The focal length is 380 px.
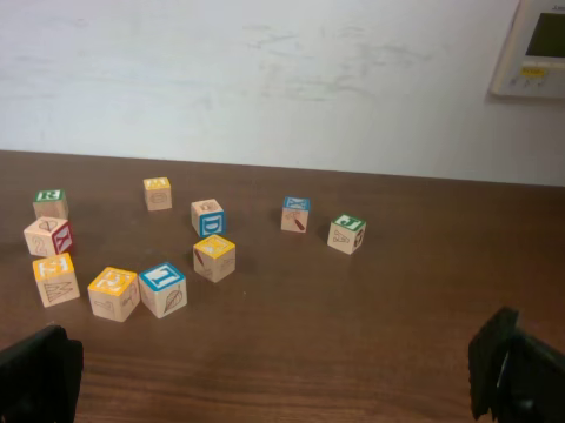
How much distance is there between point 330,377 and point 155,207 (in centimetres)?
30.9

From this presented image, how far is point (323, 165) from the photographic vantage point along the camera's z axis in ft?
2.14

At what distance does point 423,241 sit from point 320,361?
24.0cm

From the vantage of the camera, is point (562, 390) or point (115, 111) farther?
point (115, 111)

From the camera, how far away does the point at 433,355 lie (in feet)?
1.06

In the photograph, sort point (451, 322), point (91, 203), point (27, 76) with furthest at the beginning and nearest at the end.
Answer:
point (27, 76)
point (91, 203)
point (451, 322)

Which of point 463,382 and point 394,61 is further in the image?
point 394,61

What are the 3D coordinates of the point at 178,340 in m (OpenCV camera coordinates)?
(-0.086, 0.106, 0.308)

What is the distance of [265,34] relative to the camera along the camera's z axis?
54.7 cm

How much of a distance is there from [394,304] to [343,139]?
1.081 ft

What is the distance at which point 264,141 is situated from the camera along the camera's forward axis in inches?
24.62

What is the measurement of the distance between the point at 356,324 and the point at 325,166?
1.162 ft

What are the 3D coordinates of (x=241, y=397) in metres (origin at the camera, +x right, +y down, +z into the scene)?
(-0.029, 0.132, 0.269)

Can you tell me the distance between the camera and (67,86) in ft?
1.85

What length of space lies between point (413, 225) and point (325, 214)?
4.61 inches

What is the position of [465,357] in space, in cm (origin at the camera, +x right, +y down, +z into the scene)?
(15.1, 12.1, 32.5)

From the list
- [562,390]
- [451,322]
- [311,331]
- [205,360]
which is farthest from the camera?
[451,322]

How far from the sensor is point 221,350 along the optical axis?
0.996 feet

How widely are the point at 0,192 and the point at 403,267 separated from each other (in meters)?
0.53

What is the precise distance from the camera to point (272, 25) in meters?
0.54

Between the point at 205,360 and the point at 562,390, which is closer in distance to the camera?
the point at 562,390

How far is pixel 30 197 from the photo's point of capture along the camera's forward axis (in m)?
0.48

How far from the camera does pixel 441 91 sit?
598mm
